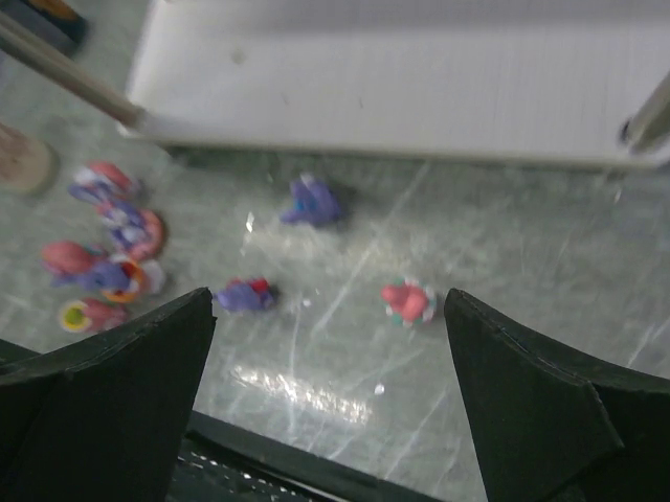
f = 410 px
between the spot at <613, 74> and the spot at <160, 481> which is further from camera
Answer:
The spot at <613, 74>
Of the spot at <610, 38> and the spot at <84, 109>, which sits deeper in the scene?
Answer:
The spot at <84, 109>
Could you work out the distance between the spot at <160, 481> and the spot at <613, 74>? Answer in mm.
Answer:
367mm
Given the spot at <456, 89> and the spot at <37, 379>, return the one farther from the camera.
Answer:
The spot at <456, 89>
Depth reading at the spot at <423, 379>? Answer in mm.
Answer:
362mm
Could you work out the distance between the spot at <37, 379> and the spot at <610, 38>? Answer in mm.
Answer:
391mm
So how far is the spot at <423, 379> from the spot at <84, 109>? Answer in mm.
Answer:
557mm
